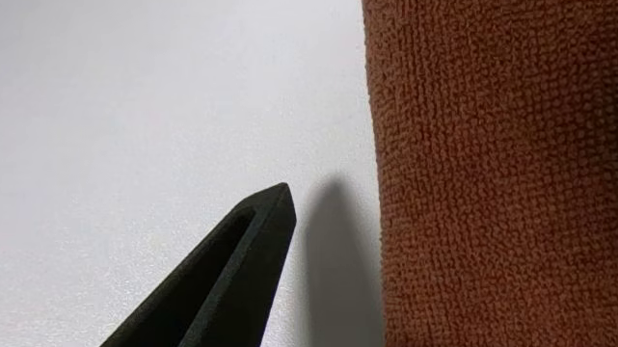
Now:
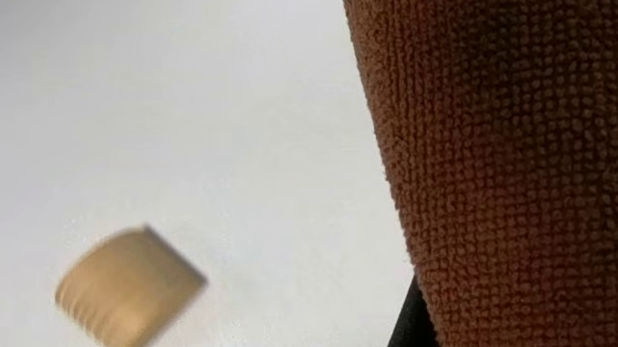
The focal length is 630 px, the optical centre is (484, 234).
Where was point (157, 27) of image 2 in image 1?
[149, 122]
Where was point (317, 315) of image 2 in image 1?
out of view
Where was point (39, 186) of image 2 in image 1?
out of view
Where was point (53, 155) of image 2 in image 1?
out of view
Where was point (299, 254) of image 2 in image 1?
out of view
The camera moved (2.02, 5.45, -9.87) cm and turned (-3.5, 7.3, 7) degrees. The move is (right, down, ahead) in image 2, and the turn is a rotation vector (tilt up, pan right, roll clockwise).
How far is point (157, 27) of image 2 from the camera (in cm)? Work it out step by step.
In image 1: (149, 122)
Lens distortion: small
Without the rotation = (149, 122) rotated by (3.5, -7.3, -7) degrees = (18, 122)
Disparity in x = 18 − 157 = -139 px
Pixels from centre = 18 − 484 = -466 px
Depth = (focal length × move right − pixels from centre × move ahead) / disparity = (630 × 2.02 − (-466) × (-9.87)) / (-139) = (1272.6 − 4599.42) / (-139) = -3326.82 / (-139) = 23.9 cm
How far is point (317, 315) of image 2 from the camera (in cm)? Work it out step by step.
In image 1: out of view, so can't triangulate
Depth ≈ 23.5 cm
